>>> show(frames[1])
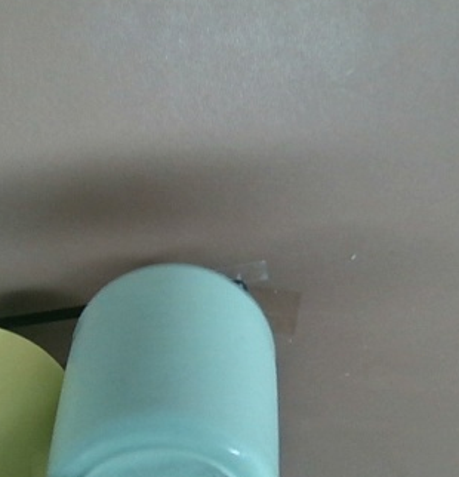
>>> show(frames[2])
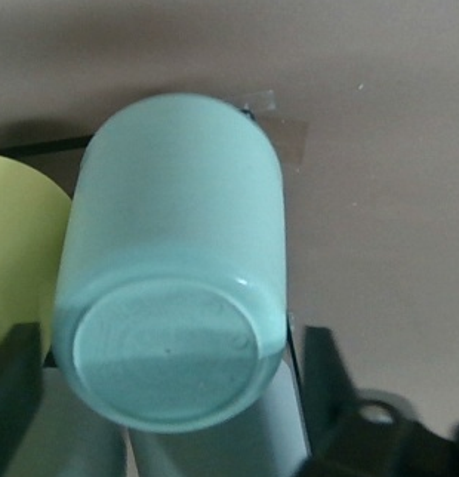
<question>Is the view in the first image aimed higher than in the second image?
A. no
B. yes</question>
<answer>B</answer>
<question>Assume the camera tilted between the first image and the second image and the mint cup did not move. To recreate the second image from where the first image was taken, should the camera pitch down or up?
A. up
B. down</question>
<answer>B</answer>
